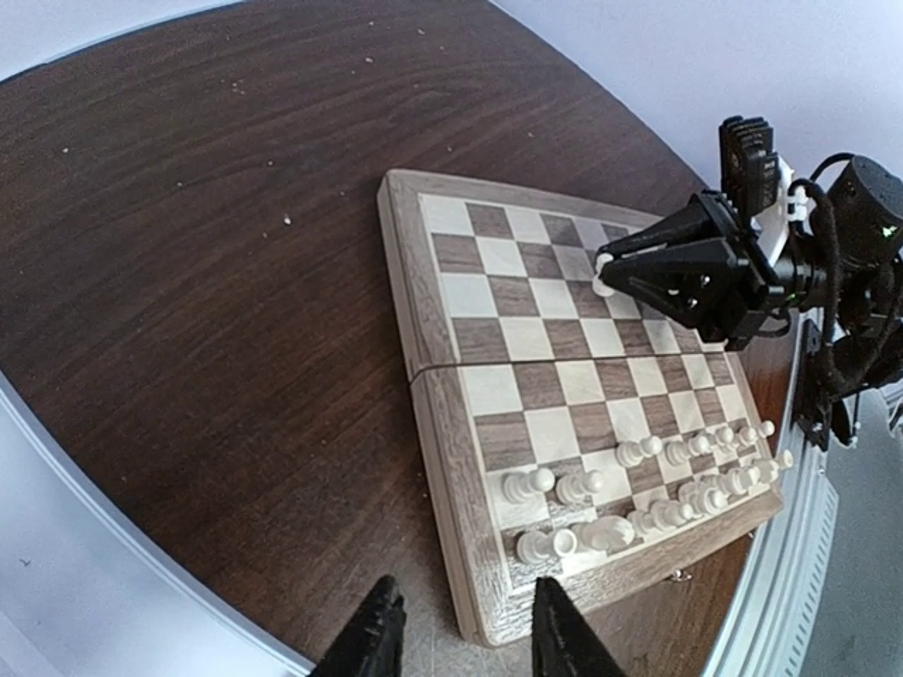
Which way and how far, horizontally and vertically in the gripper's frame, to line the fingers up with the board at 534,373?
37mm to the right and 34mm down

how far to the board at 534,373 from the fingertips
184mm

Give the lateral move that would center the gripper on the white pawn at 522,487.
26mm to the right

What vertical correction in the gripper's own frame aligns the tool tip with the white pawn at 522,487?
60mm down

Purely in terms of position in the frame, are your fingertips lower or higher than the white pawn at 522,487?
lower

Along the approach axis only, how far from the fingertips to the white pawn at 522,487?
109mm

